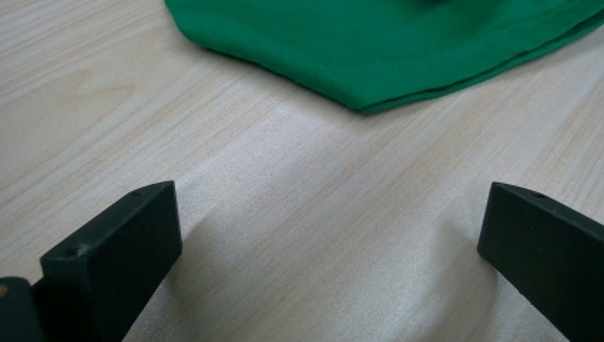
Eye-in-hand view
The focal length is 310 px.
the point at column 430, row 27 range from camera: 5.4 in
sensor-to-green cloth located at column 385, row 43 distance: 5.2 in
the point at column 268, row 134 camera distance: 4.5 in
